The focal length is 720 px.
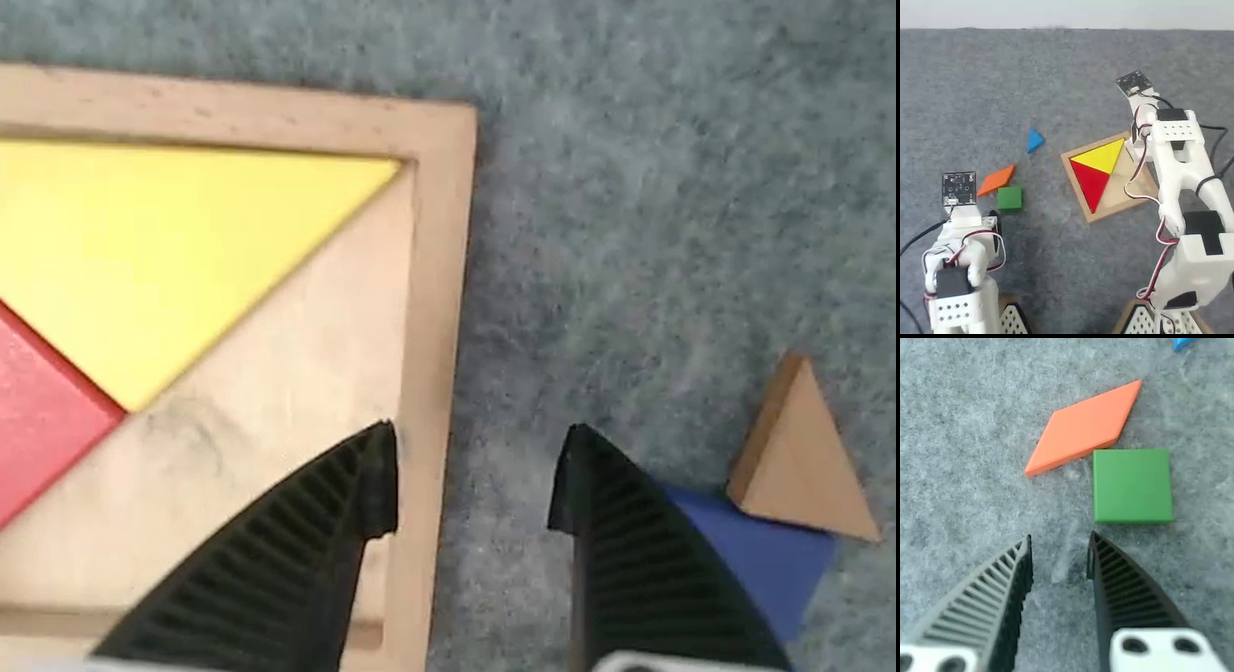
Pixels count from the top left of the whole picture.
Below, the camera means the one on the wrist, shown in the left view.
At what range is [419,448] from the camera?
14.3 centimetres

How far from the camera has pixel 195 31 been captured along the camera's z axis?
0.431 feet

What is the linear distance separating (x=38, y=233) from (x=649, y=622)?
11.9cm

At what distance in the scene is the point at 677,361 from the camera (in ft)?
0.502

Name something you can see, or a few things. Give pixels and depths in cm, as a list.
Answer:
- tray (441,272): 13.5 cm
- wood-coloured triangle (797,464): 15.3 cm

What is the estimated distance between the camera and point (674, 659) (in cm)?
7.9

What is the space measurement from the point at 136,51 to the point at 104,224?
32 mm

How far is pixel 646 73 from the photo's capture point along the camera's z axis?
13.9 centimetres

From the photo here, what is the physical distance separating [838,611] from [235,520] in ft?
0.482

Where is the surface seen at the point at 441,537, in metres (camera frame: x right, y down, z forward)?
(-0.001, 0.045, 0.159)

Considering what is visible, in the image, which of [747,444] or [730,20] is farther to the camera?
[747,444]

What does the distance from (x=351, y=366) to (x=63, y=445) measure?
0.185 ft

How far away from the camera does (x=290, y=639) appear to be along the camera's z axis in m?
0.082

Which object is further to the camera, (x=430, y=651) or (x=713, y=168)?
(x=430, y=651)

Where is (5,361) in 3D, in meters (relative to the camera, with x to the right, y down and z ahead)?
(-0.082, 0.005, 0.134)

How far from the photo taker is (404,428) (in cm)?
14.2

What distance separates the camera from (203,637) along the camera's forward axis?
0.082m
